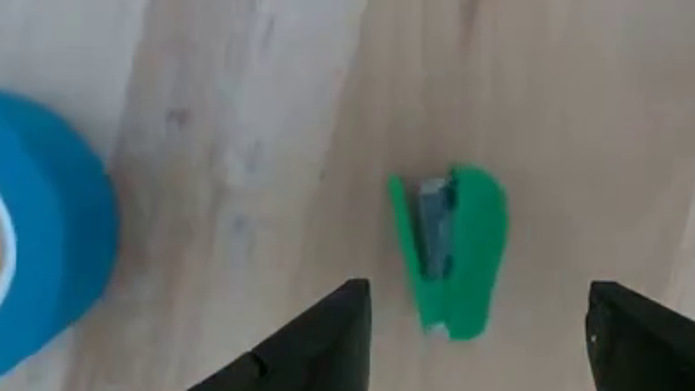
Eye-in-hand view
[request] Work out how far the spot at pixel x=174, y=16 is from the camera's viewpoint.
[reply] approximately 13.6 cm
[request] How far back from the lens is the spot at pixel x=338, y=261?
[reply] approximately 14.2 cm
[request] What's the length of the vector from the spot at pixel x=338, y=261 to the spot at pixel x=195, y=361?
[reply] approximately 4.2 cm
